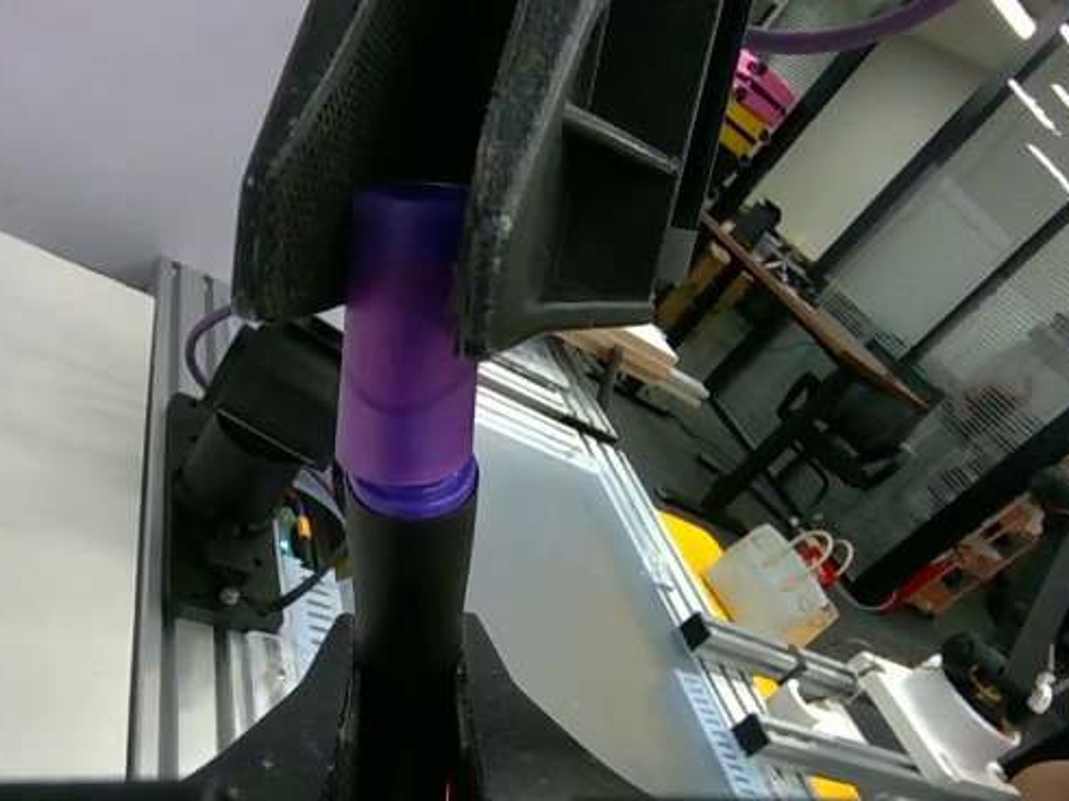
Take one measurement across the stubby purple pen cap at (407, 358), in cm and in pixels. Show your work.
Real size ≈ 3.4 cm
Opposite edges: (407, 183), (407, 486)
Size in the image = 486 − 183 = 303 px
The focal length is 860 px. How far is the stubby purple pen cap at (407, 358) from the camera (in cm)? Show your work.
Depth = focal length × real size / size in the image = 860 × 3.4 / 303 = 9.7 cm
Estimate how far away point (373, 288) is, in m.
0.086
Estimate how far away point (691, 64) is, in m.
0.127
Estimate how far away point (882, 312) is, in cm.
415.5
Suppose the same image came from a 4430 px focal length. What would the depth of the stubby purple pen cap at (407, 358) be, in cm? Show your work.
Depth = focal length × real size / size in the image = 4430 × 3.4 / 303 = 49.7 cm
